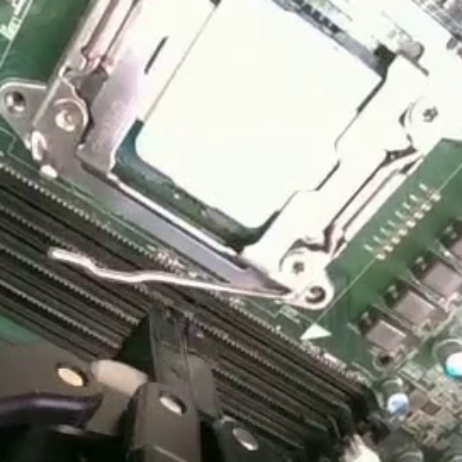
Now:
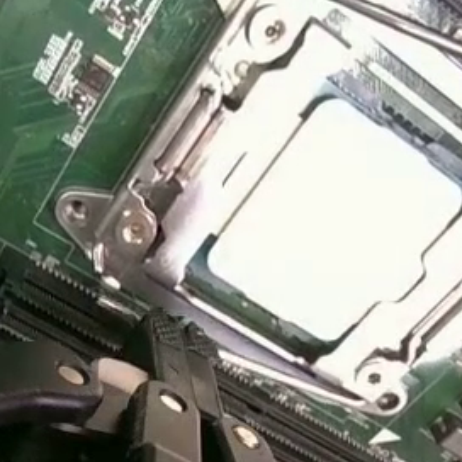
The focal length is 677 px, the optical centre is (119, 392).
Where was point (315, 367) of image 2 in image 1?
[243, 257]
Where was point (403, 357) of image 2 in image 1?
[325, 248]
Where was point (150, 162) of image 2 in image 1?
[78, 50]
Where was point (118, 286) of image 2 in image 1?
[55, 175]
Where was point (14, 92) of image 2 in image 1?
out of view
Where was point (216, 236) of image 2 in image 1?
[142, 122]
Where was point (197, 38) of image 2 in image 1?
out of view
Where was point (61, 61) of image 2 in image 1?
out of view
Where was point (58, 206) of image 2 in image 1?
out of view
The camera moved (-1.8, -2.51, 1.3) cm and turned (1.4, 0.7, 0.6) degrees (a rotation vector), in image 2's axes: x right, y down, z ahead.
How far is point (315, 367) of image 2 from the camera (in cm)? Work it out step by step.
In image 1: (243, 257)
Lens distortion: small
Without the rotation = (243, 257) rotated by (-1.4, -0.7, -0.6) degrees = (233, 273)
Parallax in y = 273 - 367 = -94 px
Pixels from centre = 273 - 392 = -119 px
Depth = (focal length × move down - pixels from centre × move ahead) / parallax = (677 × (-2.51) - (-119) × 1.3) / (-94) = (-1699.27 - (-154.7)) / (-94) = -1544.57 / (-94) = 16.4 cm
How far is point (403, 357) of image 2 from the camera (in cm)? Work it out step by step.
In image 1: (325, 248)
Lens distortion: small
Without the rotation = (325, 248) rotated by (-1.4, -0.7, -0.6) degrees = (314, 264)
Parallax in y = 264 - 357 = -93 px
Pixels from centre = 264 - 392 = -128 px
Depth = (focal length × move down - pixels from centre × move ahead) / parallax = (677 × (-2.51) - (-128) × 1.3) / (-93) = (-1699.27 - (-166.4)) / (-93) = -1532.87 / (-93) = 16.5 cm
